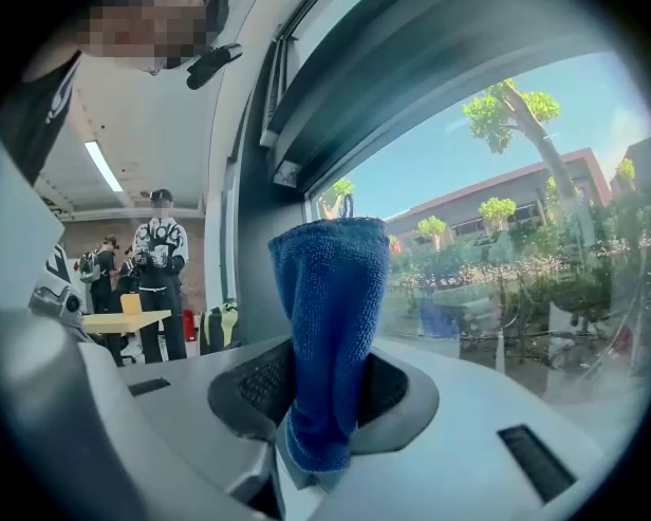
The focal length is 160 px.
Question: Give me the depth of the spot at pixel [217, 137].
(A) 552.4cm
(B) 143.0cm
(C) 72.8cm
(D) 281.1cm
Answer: (B) 143.0cm

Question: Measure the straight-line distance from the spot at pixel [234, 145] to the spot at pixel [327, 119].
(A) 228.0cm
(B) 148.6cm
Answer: (A) 228.0cm

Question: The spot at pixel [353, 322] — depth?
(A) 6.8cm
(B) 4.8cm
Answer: (A) 6.8cm

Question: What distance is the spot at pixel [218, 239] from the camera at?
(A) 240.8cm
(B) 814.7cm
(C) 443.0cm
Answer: (A) 240.8cm

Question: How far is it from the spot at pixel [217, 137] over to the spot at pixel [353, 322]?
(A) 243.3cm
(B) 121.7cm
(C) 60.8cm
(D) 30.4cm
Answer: (A) 243.3cm

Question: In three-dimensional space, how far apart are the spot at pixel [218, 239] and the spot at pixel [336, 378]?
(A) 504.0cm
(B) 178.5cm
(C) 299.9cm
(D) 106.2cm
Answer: (C) 299.9cm

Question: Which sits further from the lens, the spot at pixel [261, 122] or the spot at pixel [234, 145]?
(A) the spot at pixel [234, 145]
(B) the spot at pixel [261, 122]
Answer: (A) the spot at pixel [234, 145]

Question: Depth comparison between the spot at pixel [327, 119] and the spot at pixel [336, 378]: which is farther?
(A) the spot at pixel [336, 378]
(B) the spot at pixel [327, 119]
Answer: (B) the spot at pixel [327, 119]

